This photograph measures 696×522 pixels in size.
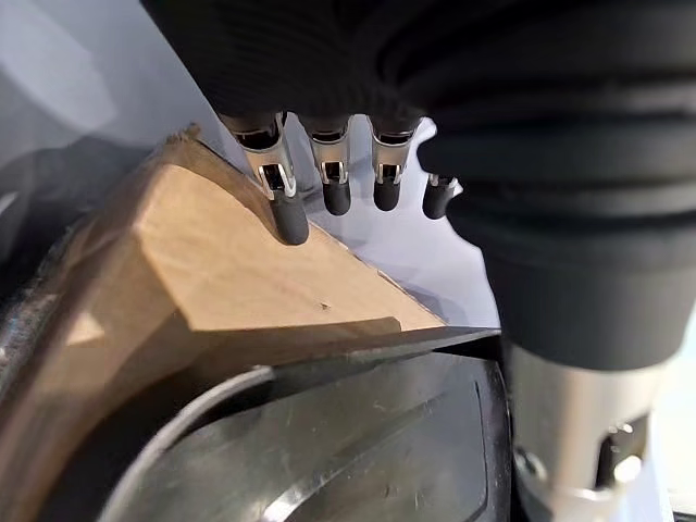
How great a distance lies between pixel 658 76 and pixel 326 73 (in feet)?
0.178

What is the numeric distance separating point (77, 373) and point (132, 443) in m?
0.021

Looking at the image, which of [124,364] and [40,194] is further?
[40,194]

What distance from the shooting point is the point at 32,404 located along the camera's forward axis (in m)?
0.069

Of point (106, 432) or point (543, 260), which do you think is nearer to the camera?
point (543, 260)

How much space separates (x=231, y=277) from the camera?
0.118 metres

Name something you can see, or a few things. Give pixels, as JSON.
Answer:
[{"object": "cardboard box", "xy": [216, 272]}]

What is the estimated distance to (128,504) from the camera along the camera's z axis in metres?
0.073

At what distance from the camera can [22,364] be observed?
80mm

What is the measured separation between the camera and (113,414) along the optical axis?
80 millimetres

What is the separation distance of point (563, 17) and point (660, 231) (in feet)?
0.101

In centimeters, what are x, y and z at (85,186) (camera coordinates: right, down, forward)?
(-12.7, -4.4, 16.0)

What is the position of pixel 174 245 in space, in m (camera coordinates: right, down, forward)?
(-0.055, -0.011, 0.103)

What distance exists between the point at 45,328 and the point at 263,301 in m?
0.060

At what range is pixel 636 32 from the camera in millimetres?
38

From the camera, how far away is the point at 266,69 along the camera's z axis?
71 mm

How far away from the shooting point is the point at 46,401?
7.1cm

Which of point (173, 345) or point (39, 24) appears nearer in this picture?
point (173, 345)
